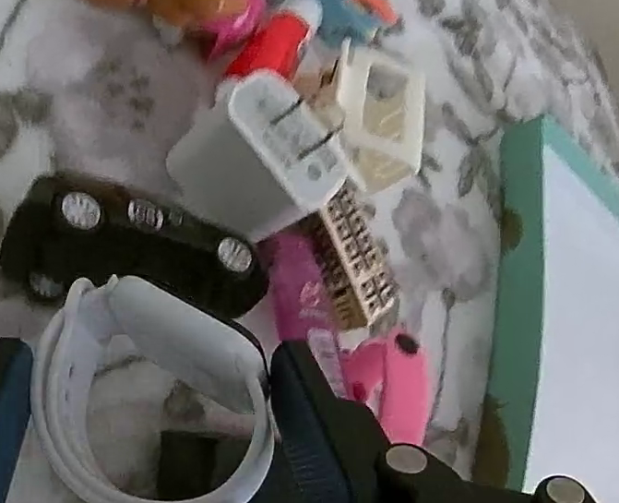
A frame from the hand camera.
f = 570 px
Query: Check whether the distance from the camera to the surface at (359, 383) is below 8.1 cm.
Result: nope
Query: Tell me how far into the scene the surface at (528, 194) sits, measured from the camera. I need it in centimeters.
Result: 28 cm.
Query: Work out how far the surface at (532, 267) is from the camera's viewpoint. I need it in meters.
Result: 0.26 m or so.
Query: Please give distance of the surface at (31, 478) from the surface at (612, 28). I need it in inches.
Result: It comes to 25 in.
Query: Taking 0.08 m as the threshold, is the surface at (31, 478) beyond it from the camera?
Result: yep
